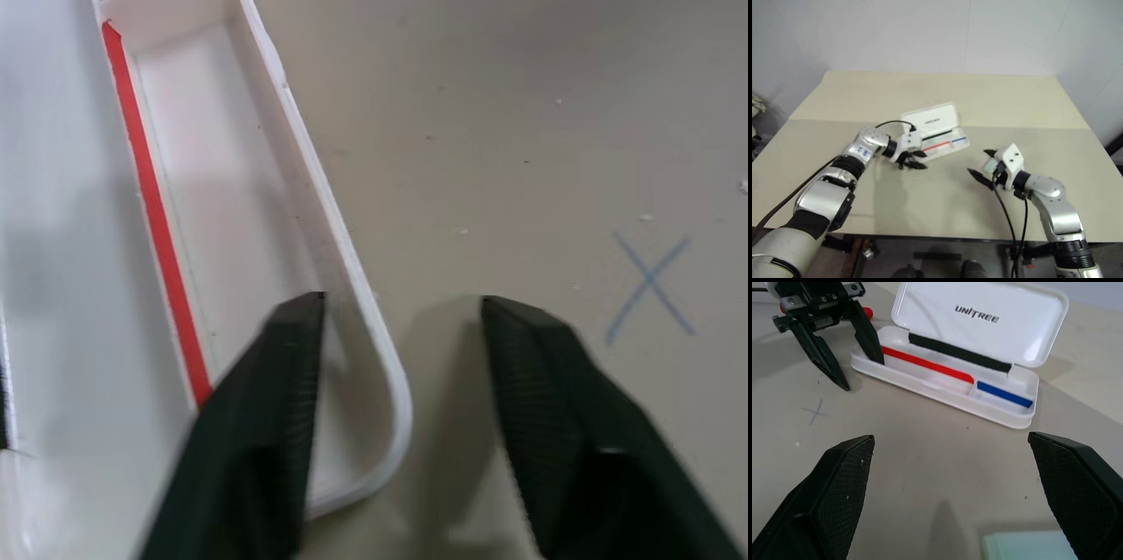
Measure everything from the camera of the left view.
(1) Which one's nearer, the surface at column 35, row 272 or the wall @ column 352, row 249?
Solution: The wall @ column 352, row 249
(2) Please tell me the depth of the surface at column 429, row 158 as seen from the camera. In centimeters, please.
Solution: ~12 centimeters
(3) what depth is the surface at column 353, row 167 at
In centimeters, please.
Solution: ~12 centimeters
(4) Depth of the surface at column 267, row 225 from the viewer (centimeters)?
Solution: ~12 centimeters
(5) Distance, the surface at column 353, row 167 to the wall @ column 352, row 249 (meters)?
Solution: ~0.03 meters
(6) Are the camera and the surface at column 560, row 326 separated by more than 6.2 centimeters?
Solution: Yep
